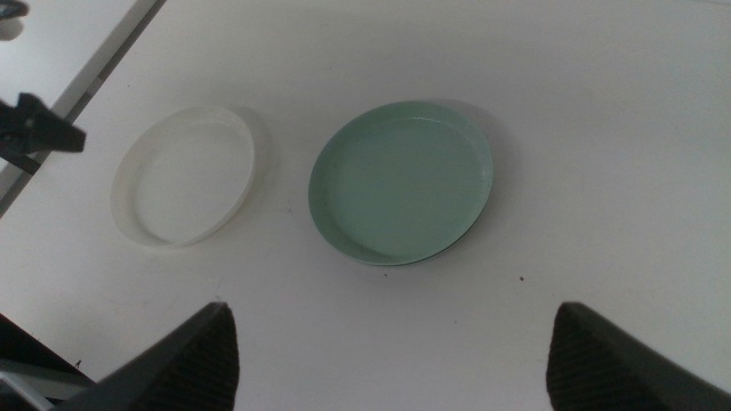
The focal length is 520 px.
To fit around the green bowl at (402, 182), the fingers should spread 7.4 in.
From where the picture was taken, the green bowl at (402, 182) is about 20.7 in away.
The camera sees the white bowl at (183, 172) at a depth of 24.5 in.
